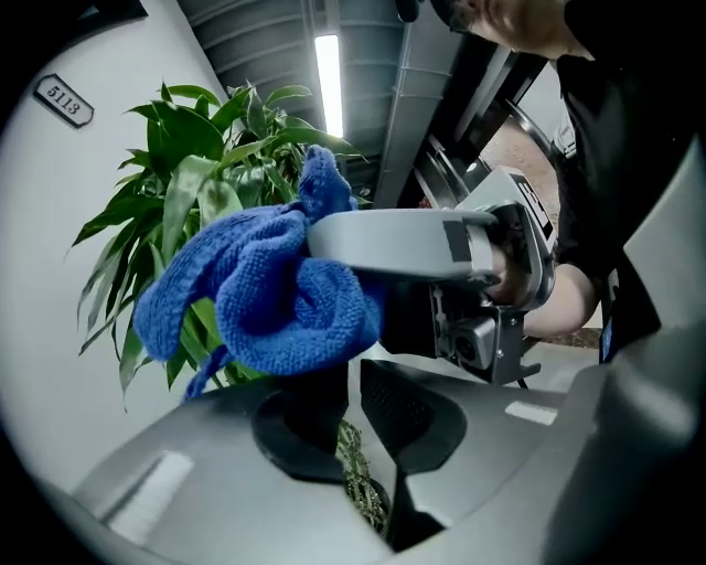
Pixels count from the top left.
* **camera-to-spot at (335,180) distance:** 9.3cm
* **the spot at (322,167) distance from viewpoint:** 8.6cm
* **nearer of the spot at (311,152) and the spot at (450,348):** the spot at (311,152)
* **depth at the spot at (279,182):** 21.8cm
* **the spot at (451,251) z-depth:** 8.2cm
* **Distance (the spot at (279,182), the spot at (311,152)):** 17.1cm
